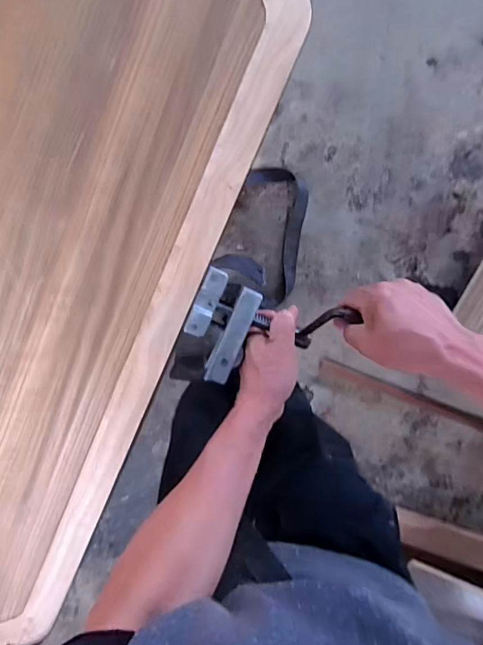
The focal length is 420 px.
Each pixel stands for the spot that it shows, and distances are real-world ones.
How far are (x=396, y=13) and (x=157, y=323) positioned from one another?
1.107 meters

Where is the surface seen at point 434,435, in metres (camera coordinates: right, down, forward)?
(0.580, 0.325, 1.496)

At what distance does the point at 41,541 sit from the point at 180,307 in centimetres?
36.0

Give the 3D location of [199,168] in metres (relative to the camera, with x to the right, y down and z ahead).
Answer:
(-0.052, -0.178, 0.450)

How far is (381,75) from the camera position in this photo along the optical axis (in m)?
1.138

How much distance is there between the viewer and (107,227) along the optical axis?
0.459 metres

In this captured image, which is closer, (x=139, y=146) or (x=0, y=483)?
(x=139, y=146)

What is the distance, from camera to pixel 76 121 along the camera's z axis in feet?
1.385

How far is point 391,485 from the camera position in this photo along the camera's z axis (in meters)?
1.528

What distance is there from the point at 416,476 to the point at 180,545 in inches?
51.14

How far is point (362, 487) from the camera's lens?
696 mm

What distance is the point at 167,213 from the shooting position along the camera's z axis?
0.461 m

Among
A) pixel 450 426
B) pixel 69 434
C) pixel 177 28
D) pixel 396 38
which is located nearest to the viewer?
pixel 177 28

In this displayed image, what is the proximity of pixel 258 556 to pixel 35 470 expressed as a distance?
0.285 metres

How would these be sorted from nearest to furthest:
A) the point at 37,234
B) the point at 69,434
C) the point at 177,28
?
the point at 177,28 < the point at 37,234 < the point at 69,434

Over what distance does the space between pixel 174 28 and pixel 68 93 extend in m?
0.135

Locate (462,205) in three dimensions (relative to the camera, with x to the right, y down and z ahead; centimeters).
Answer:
(61.4, -35.7, 128.5)

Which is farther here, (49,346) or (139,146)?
(49,346)

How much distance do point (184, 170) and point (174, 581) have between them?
1.304 feet

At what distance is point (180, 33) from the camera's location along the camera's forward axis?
40.5 centimetres

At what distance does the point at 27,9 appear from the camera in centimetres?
38.1

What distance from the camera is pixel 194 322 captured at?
1.589ft

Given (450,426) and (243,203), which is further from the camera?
(450,426)
